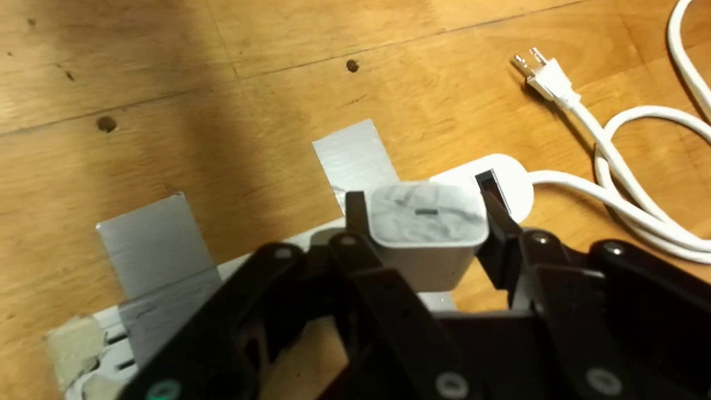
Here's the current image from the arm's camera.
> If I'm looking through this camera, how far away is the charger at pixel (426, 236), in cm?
~15 cm
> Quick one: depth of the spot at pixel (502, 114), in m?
~0.31 m
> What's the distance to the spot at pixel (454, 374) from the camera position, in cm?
~7 cm
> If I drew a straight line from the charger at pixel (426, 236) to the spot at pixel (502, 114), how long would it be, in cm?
~20 cm
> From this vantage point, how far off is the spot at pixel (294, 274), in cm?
~11 cm
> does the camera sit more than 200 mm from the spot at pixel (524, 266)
no
